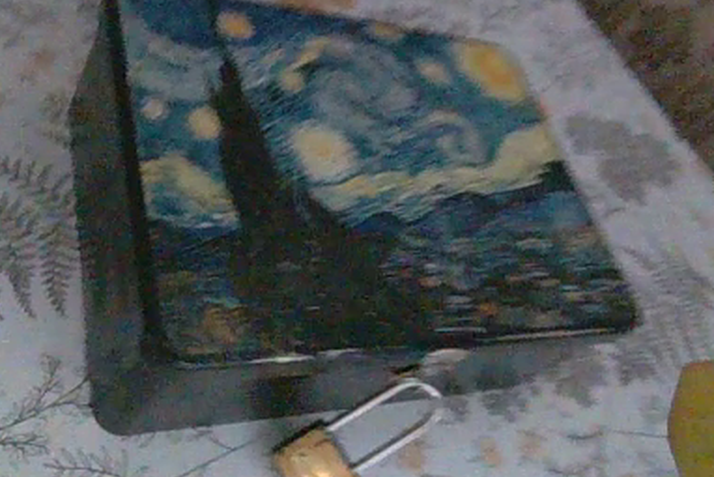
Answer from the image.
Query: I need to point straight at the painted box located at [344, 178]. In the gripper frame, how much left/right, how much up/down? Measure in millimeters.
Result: 20 millimeters to the right, then 80 millimeters down
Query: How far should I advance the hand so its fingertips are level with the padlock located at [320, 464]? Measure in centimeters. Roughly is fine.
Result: 14 centimeters
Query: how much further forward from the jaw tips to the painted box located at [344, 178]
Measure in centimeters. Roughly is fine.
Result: 20 centimeters
